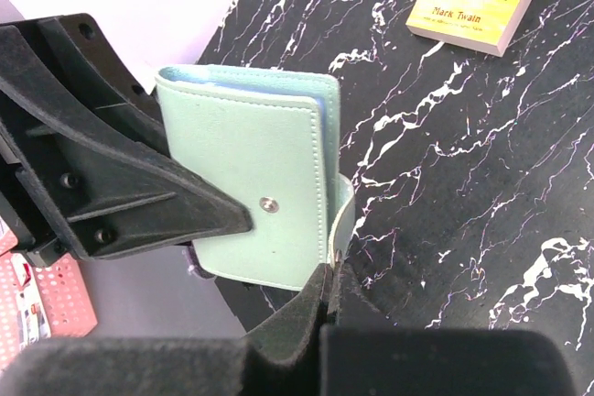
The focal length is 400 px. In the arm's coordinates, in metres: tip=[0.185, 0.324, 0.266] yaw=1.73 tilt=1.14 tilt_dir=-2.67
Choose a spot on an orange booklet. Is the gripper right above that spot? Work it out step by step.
Orange booklet: at (470, 23)
Going straight down, the gripper lands at: (495, 283)
Offset right in the image: about 0.000 m
Offset up in the image: about 0.241 m
Image right, in the arm's axes = (cos(yaw), sin(yaw)) = (cos(1.73), sin(1.73)) = (-0.159, 0.987)
Image up, in the arm's axes = (-sin(yaw), cos(yaw)) = (-0.987, -0.159)
Move = offset right * image right + offset up * image up = 0.000 * (-0.159, 0.987) + 0.241 * (-0.987, -0.159) = (-0.238, -0.038) m
New position = tip + move = (0.185, 0.324) + (-0.238, -0.038) = (-0.053, 0.286) m
Distance to move = sqrt((-0.238)^2 + (-0.038)^2) = 0.241 m
Lined up (within 0.02 m)? 0.241 >= 0.02, so no
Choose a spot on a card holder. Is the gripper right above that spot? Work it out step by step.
Card holder: at (246, 130)
Going straight down, the gripper lands at: (495, 283)
Offset right in the image: about -0.026 m
Offset up in the image: about 0.054 m
Image right, in the arm's axes = (cos(yaw), sin(yaw)) = (cos(1.73), sin(1.73)) = (-0.159, 0.987)
Image up, in the arm's axes = (-sin(yaw), cos(yaw)) = (-0.987, -0.159)
Move = offset right * image right + offset up * image up = -0.026 * (-0.159, 0.987) + 0.054 * (-0.987, -0.159) = (-0.049, -0.034) m
New position = tip + move = (0.185, 0.324) + (-0.049, -0.034) = (0.136, 0.290) m
Distance to move = sqrt((-0.049)^2 + (-0.034)^2) = 0.060 m
Lined up (within 0.02 m)? 0.060 >= 0.02, so no
